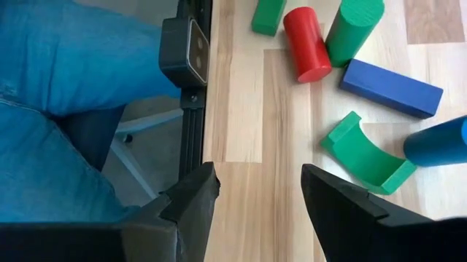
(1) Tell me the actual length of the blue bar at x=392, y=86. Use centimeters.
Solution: 7.7 cm.
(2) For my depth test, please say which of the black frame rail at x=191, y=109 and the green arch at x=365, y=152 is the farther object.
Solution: The black frame rail.
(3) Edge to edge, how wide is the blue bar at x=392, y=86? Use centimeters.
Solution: 2.8 cm.
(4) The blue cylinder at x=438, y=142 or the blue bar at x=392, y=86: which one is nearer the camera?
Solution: The blue cylinder.
